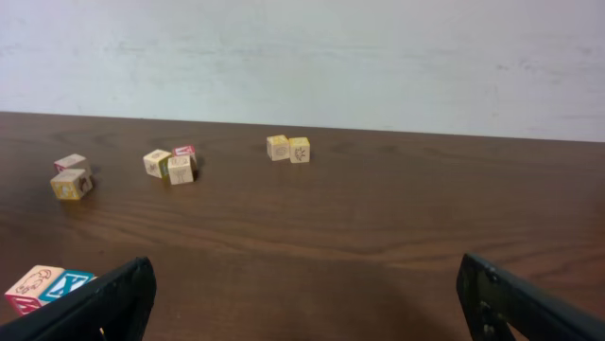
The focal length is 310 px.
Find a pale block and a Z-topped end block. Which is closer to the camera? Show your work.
Pale block: at (278, 147), depth ≈ 48.3 cm
Z-topped end block: at (72, 184), depth ≈ 38.9 cm
Compare the depths: 38.9 < 48.3
Closer to the camera: Z-topped end block
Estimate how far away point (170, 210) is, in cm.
38.4
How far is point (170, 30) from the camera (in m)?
0.549
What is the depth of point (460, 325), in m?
0.256
